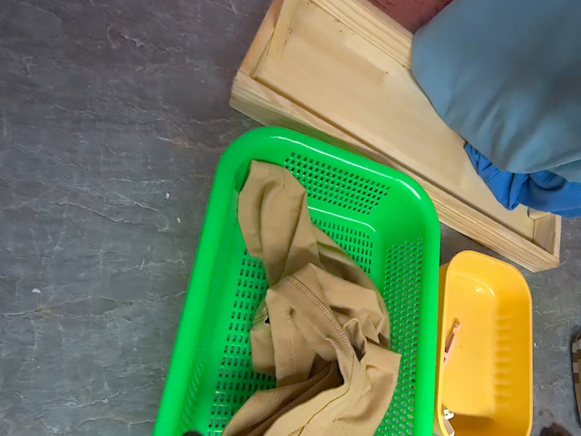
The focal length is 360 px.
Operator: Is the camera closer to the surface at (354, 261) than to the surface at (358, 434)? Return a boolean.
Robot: false
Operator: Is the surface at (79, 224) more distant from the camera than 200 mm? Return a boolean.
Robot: true
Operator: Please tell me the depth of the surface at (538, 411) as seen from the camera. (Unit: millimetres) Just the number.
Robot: 503
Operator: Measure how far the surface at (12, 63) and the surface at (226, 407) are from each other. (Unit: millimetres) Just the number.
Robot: 404
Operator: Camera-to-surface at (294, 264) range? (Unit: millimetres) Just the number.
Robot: 432
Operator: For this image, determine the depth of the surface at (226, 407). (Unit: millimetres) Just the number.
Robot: 405
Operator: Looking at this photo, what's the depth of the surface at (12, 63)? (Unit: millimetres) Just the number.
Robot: 461
